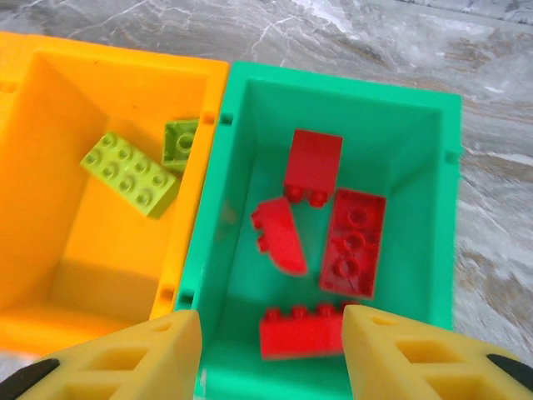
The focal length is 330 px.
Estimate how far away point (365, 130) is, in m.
0.19
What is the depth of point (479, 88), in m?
0.25
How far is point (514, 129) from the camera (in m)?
0.24
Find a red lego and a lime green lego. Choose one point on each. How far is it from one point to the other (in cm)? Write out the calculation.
Red lego: pixel (311, 171), depth ≈ 20.3 cm
Lime green lego: pixel (119, 164), depth ≈ 22.3 cm
Offset across the image ≈ 13.0 cm
Depth offset = 22.3 - 20.3 = 2.0 cm
Total distance = sqrt(offset across the image^2 + depth offset^2) = sqrt(13.0^2 + 2.0^2) = 13.2 cm
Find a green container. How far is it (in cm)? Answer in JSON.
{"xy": [400, 132], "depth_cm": 18.3}
